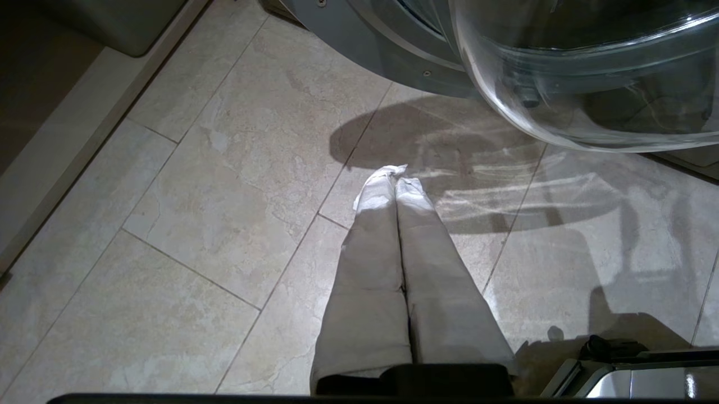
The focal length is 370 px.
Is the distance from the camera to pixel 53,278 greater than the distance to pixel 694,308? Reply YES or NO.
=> YES
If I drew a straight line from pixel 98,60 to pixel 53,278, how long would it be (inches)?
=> My estimate is 18.6 in.
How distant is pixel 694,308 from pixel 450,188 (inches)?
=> About 17.9 in apart.
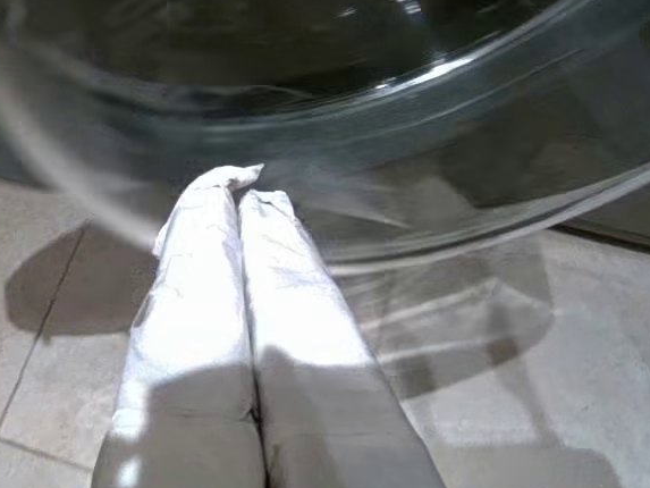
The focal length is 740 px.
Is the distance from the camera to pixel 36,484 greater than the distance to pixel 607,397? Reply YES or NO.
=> NO
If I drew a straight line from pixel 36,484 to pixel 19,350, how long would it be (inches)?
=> My estimate is 5.5 in.
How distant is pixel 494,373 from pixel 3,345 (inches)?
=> About 19.6 in apart.
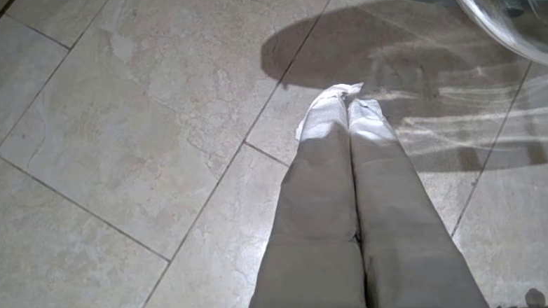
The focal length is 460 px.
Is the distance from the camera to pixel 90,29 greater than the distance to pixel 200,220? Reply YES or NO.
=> YES
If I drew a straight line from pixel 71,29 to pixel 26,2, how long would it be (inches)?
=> My estimate is 4.2 in.
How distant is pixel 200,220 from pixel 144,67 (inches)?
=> About 10.7 in apart.
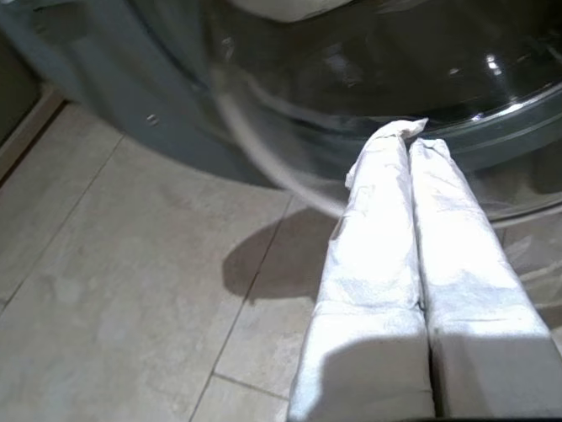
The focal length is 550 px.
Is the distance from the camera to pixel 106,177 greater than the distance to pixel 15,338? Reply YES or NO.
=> YES
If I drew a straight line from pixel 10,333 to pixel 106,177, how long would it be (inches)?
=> My estimate is 11.1 in.
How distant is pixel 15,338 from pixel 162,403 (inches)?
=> About 10.0 in apart.
